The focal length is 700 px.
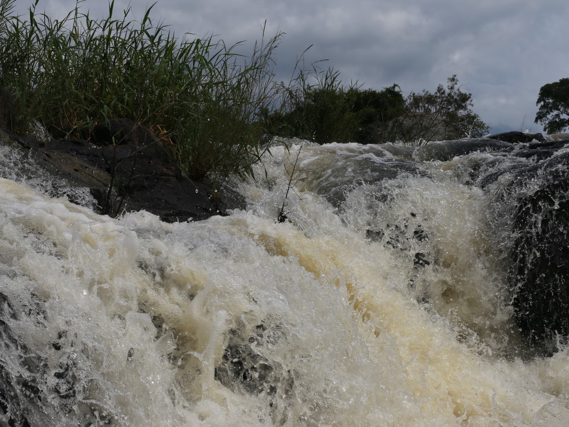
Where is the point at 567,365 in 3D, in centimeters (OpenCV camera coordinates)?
(182, 97, 448)

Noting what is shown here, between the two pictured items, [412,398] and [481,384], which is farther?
[481,384]

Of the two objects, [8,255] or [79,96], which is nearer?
[8,255]

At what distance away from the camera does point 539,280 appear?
4.76m

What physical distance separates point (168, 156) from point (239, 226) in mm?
1631

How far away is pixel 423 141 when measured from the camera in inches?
366

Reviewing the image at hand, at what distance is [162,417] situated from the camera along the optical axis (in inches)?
106

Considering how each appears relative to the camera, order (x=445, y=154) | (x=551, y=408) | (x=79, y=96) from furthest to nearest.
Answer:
(x=445, y=154), (x=79, y=96), (x=551, y=408)

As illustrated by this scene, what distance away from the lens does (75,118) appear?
234 inches

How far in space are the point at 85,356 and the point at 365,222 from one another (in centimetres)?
296

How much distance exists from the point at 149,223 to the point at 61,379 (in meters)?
1.58

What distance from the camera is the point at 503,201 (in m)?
5.14

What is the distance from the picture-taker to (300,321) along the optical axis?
3.31 meters

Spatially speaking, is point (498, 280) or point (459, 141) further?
point (459, 141)

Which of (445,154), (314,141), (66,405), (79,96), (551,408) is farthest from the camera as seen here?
(314,141)

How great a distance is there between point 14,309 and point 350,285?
83.1 inches

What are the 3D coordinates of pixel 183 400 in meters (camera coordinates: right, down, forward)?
(-0.41, 0.77, 2.85)

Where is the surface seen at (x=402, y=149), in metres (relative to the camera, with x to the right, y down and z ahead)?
(1.36, -0.74, 8.17)

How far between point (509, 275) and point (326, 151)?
2.95 meters

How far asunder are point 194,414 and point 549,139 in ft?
23.8

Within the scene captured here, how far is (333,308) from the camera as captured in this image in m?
3.57

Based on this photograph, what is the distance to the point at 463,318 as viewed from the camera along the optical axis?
15.7 ft

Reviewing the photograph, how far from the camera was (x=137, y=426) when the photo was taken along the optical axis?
263 cm
